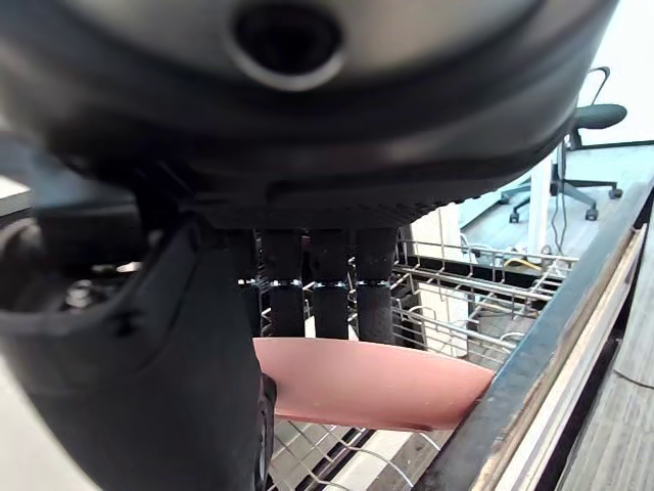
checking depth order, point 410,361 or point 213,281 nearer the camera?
point 213,281
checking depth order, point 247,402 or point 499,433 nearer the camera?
point 247,402
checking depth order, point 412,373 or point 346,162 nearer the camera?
point 346,162
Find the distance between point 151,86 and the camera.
4.4cm
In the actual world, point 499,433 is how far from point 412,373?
4.1cm
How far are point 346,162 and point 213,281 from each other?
3.4cm
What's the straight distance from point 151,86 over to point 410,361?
12.0cm
